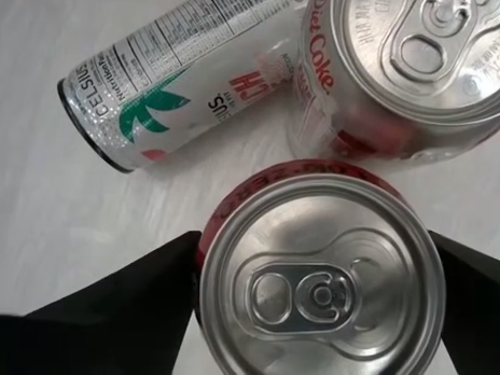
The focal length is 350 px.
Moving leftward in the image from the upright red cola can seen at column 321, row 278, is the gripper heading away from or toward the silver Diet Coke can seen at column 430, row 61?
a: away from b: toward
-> a
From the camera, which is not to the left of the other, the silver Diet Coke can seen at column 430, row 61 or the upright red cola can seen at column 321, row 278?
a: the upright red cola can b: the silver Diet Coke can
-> b
